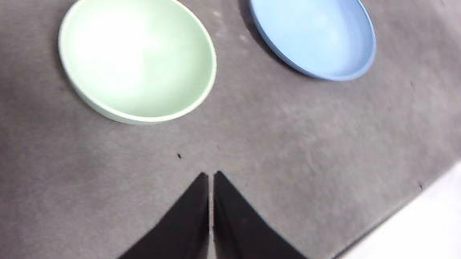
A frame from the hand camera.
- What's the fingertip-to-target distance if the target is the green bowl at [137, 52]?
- 27.1 cm.
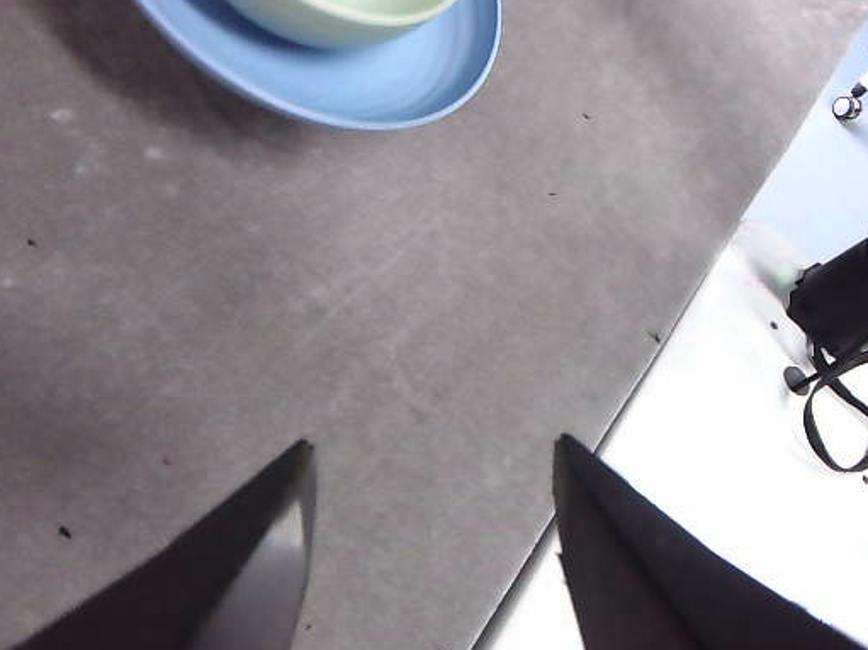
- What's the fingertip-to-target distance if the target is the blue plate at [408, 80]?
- 33.2 cm.
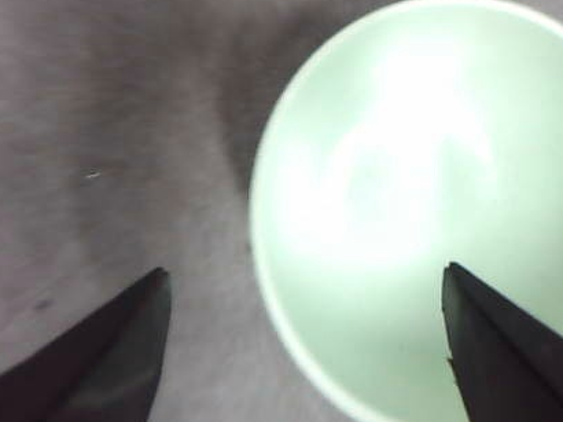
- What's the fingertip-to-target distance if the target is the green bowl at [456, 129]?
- 13.9 cm.
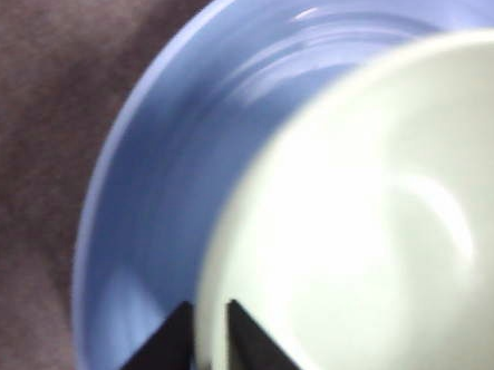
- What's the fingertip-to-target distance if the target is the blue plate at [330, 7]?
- 10.0 cm.
